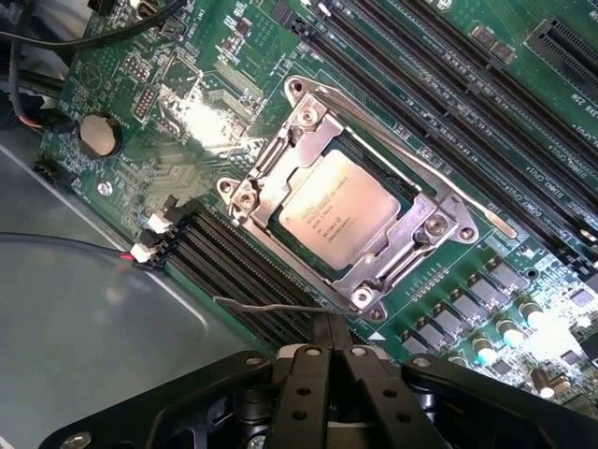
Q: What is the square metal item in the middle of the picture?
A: A CPU
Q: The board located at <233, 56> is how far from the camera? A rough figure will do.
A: 159 millimetres
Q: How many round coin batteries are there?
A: Just one
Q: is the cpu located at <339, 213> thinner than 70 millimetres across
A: Yes
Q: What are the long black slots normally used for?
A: They hold memory modules.
